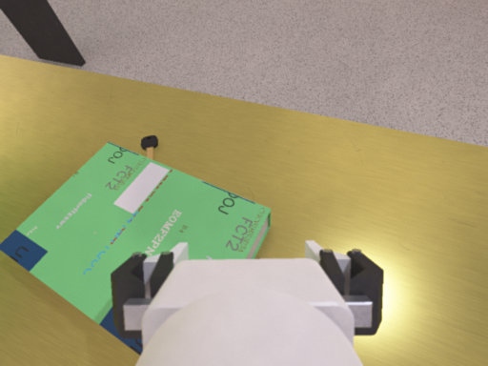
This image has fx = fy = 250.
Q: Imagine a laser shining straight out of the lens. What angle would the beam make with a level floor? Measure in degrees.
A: 56 degrees
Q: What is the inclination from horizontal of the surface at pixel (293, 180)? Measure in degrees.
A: 0 degrees
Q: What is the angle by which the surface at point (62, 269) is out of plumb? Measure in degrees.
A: 90 degrees
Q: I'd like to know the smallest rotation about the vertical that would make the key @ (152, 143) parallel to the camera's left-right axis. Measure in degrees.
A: 78 degrees
